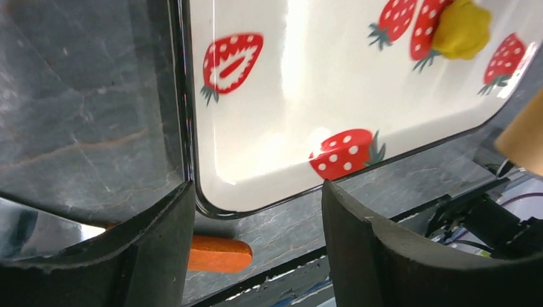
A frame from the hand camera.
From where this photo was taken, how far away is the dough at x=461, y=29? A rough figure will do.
Approximately 0.23 metres
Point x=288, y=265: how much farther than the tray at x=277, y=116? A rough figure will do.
Approximately 0.13 metres
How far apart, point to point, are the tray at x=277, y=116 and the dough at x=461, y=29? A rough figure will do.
Approximately 0.15 metres
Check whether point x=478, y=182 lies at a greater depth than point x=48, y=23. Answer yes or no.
Yes
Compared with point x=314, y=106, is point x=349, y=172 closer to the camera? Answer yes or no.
No
